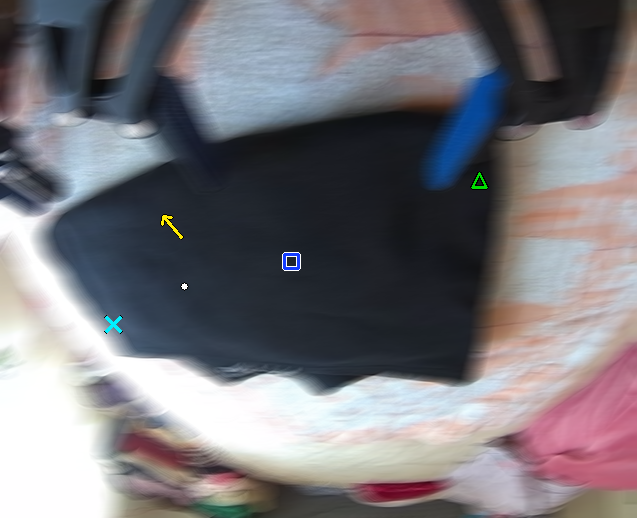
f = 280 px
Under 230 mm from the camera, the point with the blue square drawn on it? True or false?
true
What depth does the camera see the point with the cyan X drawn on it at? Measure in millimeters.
274 mm
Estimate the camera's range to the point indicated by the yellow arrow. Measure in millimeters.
163 mm
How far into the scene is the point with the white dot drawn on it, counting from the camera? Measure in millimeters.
200 mm
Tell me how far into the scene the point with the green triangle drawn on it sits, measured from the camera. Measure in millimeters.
116 mm
